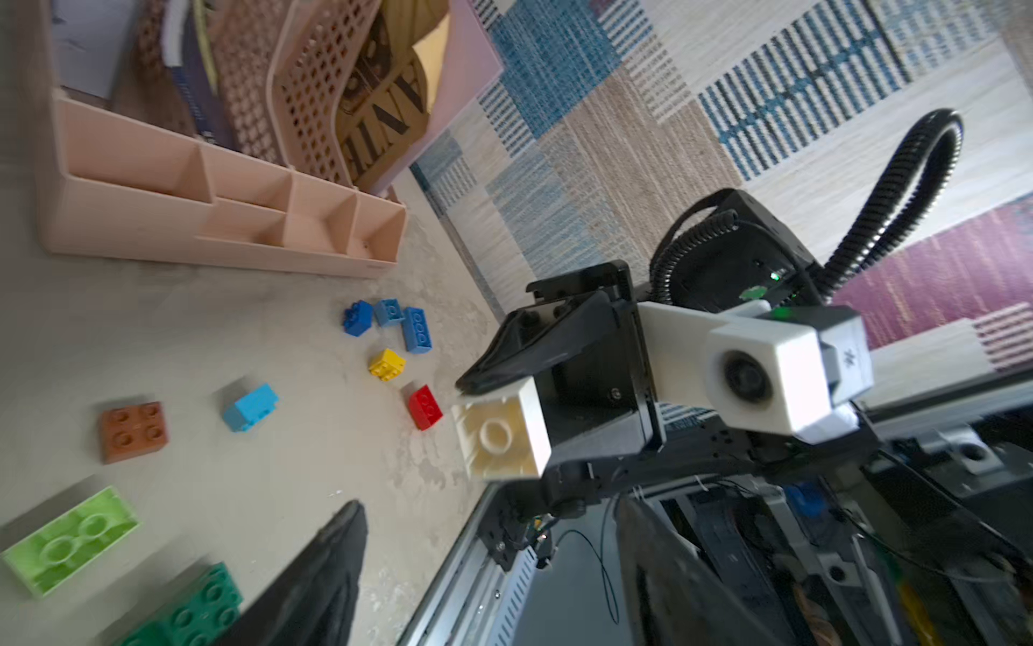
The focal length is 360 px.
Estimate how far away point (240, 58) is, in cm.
43.4
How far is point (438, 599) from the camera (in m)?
0.395
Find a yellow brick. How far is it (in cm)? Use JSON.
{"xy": [389, 364], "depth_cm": 45.1}
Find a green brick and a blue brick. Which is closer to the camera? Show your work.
Green brick: at (77, 536), depth ≈ 21.5 cm
Blue brick: at (414, 326), depth ≈ 52.6 cm
Comparison: 21.5 < 52.6
Closer: green brick
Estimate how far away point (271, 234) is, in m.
0.378
